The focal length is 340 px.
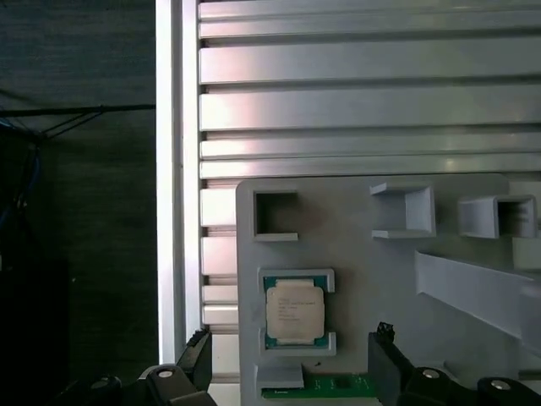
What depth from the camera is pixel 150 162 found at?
1140 mm

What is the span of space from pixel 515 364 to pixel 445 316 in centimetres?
6.6

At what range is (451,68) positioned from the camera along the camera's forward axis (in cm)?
27.3

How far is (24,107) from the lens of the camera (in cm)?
118.8

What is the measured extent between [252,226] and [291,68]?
5.52 inches

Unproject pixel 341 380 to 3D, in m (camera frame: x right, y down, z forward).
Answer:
(0.055, 0.132, 0.254)

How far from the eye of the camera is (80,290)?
1.131m

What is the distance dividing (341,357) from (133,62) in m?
1.224

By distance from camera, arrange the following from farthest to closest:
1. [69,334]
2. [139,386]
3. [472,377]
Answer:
[69,334] > [472,377] > [139,386]

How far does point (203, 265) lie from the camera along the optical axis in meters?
0.277

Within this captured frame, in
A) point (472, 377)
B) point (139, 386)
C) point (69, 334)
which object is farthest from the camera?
point (69, 334)

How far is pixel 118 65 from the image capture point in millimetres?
1169

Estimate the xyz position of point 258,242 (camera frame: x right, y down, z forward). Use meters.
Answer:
(-0.009, 0.028, 0.269)

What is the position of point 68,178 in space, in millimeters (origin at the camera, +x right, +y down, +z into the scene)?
(-697, -103, 1154)

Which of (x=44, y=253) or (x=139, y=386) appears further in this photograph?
(x=44, y=253)

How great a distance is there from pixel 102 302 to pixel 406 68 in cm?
117.0

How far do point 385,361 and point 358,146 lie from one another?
7.47 inches

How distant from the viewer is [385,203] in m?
0.265

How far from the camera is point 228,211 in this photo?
277 millimetres

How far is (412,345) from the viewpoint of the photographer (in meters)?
0.261

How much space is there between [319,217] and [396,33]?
16.7cm

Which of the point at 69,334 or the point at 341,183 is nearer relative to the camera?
the point at 341,183

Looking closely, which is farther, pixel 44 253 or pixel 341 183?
pixel 44 253
